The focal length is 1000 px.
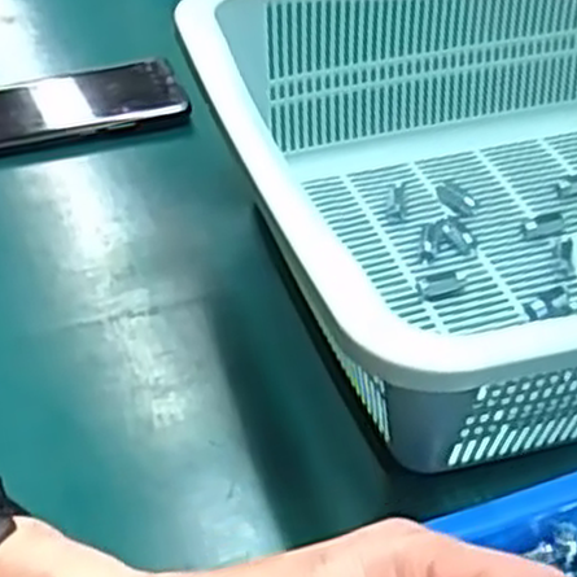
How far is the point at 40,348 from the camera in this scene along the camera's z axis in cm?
52.4

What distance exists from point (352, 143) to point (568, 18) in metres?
0.162

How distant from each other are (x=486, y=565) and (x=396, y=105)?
41.1cm

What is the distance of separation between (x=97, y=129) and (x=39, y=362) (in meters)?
0.212

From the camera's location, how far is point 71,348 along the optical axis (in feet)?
1.712

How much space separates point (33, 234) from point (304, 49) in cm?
19.7

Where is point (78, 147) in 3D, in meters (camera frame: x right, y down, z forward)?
(-0.139, -0.094, 0.660)

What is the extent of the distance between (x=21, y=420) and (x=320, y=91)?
0.276 m

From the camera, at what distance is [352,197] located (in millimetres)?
618

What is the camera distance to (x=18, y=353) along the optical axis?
1.712ft

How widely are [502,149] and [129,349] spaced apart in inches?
11.52

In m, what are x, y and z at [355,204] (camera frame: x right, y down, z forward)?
(0.041, -0.051, 0.612)

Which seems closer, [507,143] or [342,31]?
[342,31]

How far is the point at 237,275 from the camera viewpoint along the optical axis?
562 millimetres

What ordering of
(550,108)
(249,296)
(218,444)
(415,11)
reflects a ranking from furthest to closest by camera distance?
(550,108) → (415,11) → (249,296) → (218,444)

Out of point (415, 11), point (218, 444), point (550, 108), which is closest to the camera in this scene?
point (218, 444)

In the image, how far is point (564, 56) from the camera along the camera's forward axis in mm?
668

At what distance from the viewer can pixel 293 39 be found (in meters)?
0.598

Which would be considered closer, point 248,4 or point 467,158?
point 248,4

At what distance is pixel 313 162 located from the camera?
63.9 cm

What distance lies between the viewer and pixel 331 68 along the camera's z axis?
0.614 m

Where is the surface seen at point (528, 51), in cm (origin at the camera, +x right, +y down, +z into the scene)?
(15.6, -15.4, 65.8)

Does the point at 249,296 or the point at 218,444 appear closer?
the point at 218,444
